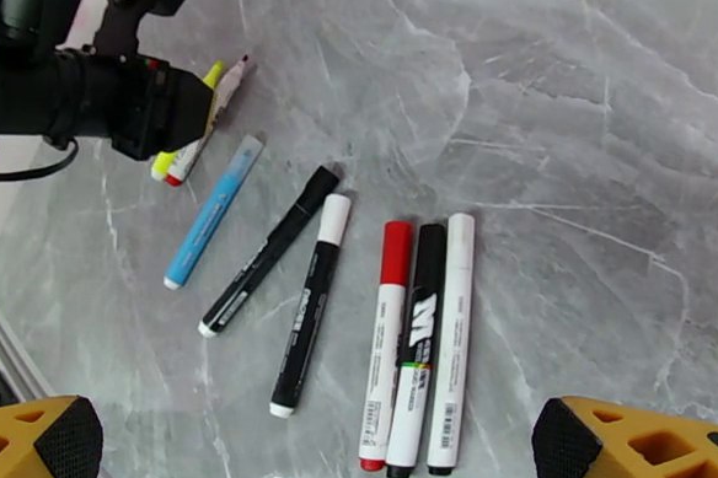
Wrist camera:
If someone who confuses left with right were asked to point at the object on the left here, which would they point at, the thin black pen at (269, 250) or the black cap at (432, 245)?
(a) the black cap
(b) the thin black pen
(a) the black cap

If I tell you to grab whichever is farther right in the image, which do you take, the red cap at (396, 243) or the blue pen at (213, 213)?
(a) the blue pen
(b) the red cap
(b) the red cap

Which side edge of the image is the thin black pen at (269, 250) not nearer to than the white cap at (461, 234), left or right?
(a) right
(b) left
(a) right

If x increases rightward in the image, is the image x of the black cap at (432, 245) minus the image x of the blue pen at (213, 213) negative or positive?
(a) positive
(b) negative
(a) positive

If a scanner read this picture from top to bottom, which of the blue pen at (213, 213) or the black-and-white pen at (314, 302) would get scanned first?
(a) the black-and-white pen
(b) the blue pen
(b) the blue pen

